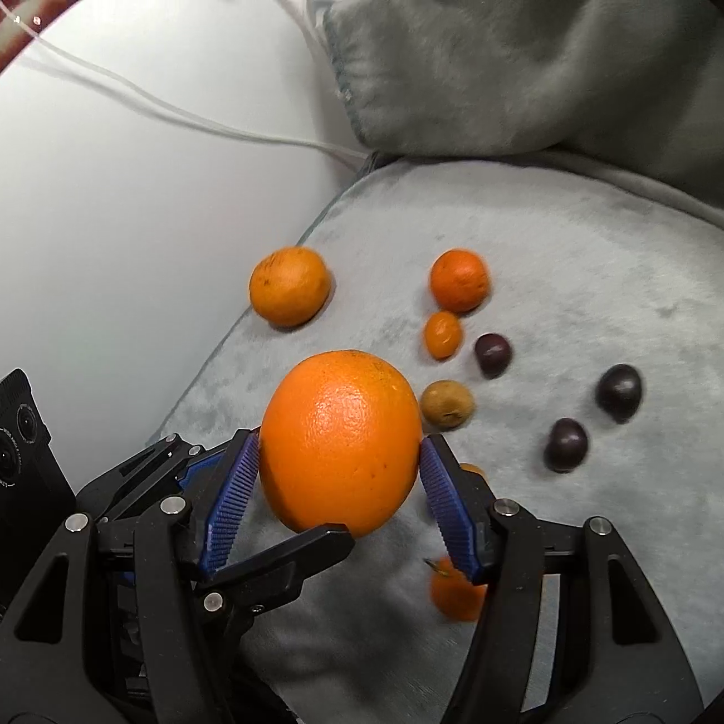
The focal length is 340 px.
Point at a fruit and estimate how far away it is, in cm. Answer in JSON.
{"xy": [340, 433], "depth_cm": 10.3}
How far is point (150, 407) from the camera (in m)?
0.340
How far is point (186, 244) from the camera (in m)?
0.300
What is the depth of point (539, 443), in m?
0.146
